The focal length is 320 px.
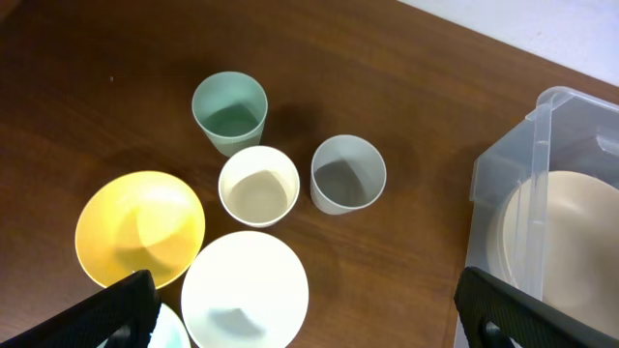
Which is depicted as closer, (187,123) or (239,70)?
(187,123)

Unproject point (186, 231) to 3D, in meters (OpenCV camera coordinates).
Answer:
(-0.140, 0.064, 0.353)

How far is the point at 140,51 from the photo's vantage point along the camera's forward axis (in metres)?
0.429

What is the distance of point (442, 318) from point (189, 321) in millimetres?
276

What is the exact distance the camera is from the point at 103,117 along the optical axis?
1.283 feet

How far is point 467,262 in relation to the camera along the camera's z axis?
38.0cm

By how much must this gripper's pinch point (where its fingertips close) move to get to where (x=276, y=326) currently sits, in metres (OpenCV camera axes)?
(-0.034, 0.123, 0.228)

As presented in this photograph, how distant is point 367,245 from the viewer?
14.86 inches

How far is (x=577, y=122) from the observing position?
333 millimetres

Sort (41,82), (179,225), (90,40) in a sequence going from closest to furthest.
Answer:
(179,225), (41,82), (90,40)

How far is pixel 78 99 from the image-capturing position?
396 millimetres

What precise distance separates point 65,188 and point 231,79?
0.230m

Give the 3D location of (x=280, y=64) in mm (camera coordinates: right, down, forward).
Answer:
(-42, -158, 449)

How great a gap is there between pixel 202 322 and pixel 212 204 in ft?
0.418

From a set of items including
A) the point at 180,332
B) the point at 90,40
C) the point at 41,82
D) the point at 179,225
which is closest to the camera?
the point at 180,332

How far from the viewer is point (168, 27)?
448 millimetres

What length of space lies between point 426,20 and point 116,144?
0.496m

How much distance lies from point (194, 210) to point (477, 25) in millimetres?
519

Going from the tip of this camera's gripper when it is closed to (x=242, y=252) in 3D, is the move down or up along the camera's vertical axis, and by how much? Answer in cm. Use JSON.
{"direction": "down", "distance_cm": 4.9}

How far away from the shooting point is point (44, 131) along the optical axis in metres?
0.376

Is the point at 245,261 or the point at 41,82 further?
the point at 41,82

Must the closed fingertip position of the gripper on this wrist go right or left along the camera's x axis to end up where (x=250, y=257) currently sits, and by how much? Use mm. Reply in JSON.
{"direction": "left", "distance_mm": 64}

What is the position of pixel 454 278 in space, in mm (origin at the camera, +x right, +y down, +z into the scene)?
(173, 125, 376)

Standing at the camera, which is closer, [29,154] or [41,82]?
[29,154]

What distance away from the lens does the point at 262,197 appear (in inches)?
14.83

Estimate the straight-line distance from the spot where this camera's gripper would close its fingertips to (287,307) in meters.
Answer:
0.249

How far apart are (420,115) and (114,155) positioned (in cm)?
40.5
